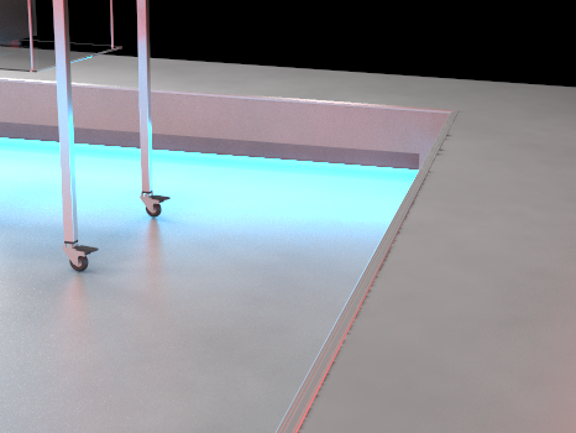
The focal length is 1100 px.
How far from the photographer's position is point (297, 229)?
3141 mm

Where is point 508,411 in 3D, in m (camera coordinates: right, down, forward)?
(0.29, 0.26, 1.41)

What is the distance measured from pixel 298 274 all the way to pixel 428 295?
3.03 ft

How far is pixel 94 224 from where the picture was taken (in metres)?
3.15

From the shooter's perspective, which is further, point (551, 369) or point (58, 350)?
point (58, 350)

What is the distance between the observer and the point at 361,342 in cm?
164

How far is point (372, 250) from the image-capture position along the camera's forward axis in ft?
9.70

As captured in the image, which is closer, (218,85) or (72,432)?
(72,432)

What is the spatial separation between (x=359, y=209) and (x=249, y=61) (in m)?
1.43

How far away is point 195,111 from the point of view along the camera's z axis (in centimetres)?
386

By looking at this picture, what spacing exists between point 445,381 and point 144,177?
1848 mm

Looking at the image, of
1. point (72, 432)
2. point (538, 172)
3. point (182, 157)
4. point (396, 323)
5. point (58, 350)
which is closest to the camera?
point (396, 323)

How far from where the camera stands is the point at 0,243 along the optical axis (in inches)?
116

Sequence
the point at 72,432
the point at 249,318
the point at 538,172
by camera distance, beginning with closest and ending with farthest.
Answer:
the point at 72,432
the point at 249,318
the point at 538,172

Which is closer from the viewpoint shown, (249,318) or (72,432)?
(72,432)

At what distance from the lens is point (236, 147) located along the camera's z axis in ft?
13.4

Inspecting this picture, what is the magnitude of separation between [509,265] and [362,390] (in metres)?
0.65

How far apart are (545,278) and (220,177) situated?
1933 mm

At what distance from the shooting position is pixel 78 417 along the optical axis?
196 centimetres

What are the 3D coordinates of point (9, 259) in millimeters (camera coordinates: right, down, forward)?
(-688, 109, 2827)

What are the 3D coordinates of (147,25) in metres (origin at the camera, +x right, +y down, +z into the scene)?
(-0.38, -0.52, 3.10)

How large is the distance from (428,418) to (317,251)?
5.13 ft

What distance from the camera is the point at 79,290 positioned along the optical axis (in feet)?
8.56
